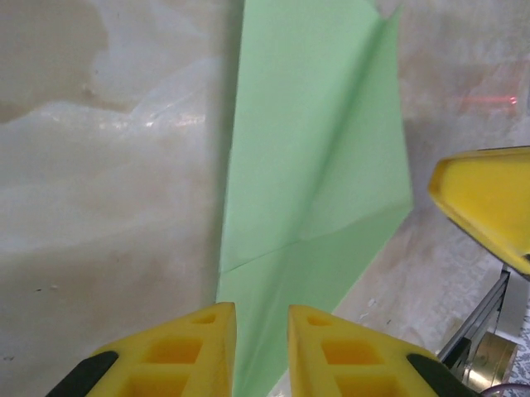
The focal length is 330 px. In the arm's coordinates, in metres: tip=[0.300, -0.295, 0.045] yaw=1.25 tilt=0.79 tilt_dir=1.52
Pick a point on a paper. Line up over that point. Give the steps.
Paper: at (315, 166)
Going straight down, the gripper lands at: (204, 283)
Error right in the image ≈ 0.057 m
Error up in the image ≈ 0.036 m
Image right, in the arm's axes = (cos(yaw), sin(yaw)) = (cos(1.25), sin(1.25)) = (0.315, 0.949)
Image up, in the arm's axes = (-sin(yaw), cos(yaw)) = (-0.949, 0.315)
Move = error right × image right + error up × image up = 0.057 × (0.315, 0.949) + 0.036 × (-0.949, 0.315) = (-0.016, 0.065) m
New position = tip + move = (0.300, -0.295) + (-0.016, 0.065) = (0.284, -0.230) m
Distance to move = √((-0.016)² + 0.065²) = 0.067 m
Lined up before moving (within 0.02 m)? 0.067 ≥ 0.02, so no
